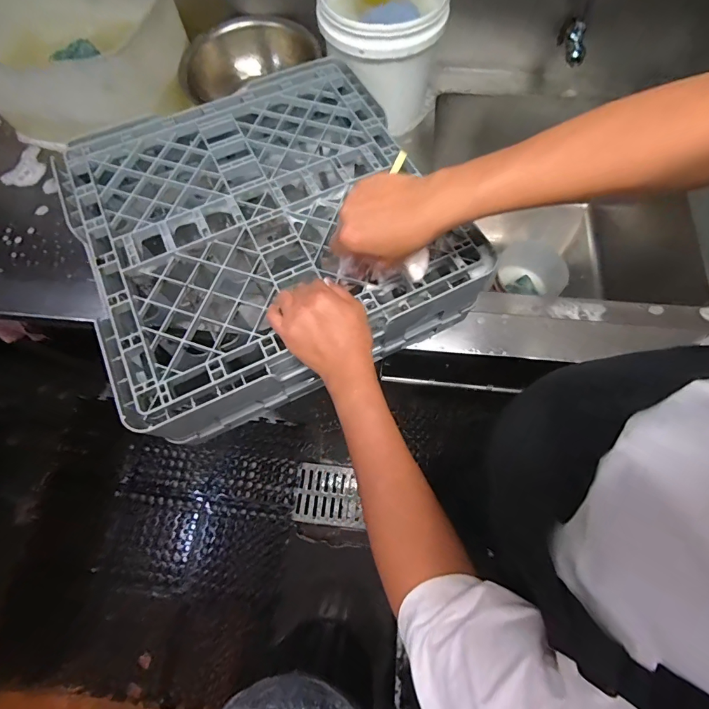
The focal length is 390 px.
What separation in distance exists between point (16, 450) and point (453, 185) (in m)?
1.666

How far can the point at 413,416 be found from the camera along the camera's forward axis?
141.5cm

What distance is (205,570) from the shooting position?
4.180 ft

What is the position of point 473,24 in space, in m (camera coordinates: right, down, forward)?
(0.236, -0.655, 0.775)

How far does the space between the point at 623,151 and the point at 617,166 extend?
1.0cm

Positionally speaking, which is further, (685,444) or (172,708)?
(172,708)

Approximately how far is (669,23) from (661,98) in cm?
73.4

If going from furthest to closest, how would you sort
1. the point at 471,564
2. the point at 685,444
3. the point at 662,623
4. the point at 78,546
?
1. the point at 78,546
2. the point at 471,564
3. the point at 685,444
4. the point at 662,623

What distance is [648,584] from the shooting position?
198 mm

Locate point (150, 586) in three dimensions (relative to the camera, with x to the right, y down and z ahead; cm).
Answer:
(-64.2, 73.2, 123.1)

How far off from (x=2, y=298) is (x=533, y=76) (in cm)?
112.5

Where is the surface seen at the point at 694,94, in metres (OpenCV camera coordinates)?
(0.239, -0.183, 0.275)

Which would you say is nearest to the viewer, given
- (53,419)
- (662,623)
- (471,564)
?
(662,623)

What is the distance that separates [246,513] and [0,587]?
731 mm

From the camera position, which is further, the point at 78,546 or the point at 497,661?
the point at 78,546

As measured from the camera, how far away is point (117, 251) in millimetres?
529

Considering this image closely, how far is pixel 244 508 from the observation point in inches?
53.12

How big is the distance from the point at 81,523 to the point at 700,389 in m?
1.613

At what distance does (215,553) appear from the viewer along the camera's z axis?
50.82 inches

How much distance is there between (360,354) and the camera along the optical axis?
0.434m

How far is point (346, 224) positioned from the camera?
39.1 centimetres

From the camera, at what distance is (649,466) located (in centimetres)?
24.3

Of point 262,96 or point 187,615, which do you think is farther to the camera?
point 187,615
